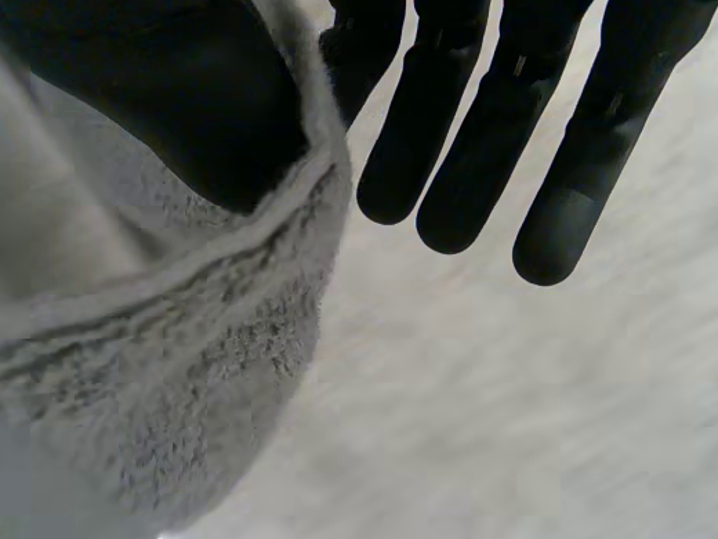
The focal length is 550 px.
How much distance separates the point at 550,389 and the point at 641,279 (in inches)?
5.40

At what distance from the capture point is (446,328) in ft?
1.686

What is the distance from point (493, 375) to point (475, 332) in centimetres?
4.3

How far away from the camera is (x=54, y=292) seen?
1.769 ft

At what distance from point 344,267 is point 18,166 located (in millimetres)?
346

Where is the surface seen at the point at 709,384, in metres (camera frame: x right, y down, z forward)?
(0.328, 0.108, 0.494)

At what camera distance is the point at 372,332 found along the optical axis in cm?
51.7

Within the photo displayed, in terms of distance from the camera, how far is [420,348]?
1.683 feet

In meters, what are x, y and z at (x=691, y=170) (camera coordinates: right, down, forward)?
(0.326, -0.097, 0.519)

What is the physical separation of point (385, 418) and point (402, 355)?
0.059 metres

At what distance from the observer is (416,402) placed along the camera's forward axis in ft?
1.664

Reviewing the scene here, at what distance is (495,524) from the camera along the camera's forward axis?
49.0cm

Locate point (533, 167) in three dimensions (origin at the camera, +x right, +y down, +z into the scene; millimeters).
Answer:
(172, -100, 528)

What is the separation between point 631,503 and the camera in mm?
485

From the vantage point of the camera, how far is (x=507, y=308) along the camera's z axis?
0.513m

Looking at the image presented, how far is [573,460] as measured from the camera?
49.3 centimetres

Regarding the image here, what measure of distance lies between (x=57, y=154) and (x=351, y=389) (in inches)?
14.88

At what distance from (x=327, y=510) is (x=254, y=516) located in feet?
0.222
